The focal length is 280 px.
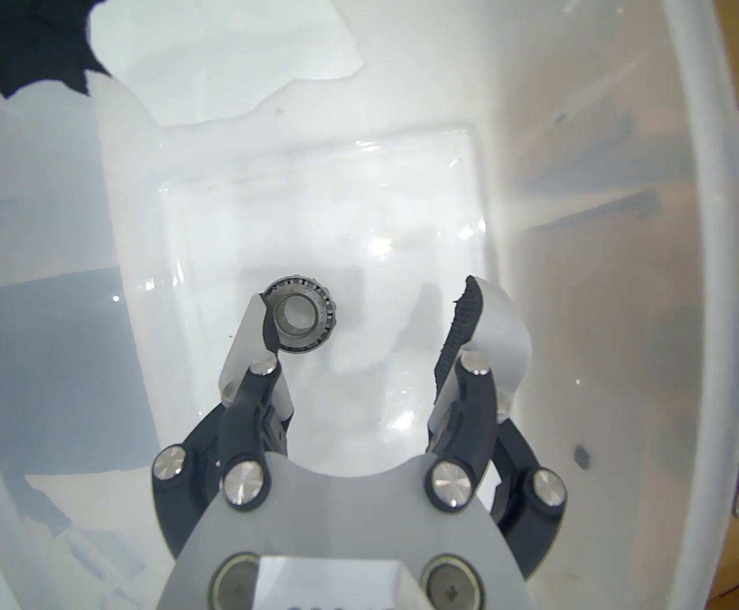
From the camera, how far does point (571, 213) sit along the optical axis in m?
0.091

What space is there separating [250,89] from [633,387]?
205 millimetres

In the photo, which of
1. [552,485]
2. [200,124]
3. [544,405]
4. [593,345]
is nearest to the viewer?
[552,485]

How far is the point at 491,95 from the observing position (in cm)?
12.2

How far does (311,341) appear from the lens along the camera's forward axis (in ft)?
0.468

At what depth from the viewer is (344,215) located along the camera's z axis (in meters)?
0.144

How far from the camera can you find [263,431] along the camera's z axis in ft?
0.231

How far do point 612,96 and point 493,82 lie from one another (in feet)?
0.213

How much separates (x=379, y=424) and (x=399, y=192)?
127mm

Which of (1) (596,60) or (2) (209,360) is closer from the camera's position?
(1) (596,60)

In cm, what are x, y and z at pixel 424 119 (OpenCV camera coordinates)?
(3.3, -8.8, 13.8)

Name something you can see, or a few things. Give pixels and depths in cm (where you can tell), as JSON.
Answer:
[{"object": "bin", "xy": [693, 231]}, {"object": "bearing", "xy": [301, 314], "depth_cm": 14.5}]

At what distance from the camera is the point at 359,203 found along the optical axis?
14.3cm

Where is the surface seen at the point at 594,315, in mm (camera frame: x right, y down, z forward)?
(78, 8, 88)

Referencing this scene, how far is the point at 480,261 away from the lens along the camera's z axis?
0.471 ft

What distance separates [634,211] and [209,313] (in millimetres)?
180

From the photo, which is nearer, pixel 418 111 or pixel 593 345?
pixel 593 345

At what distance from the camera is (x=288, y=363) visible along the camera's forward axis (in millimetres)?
151
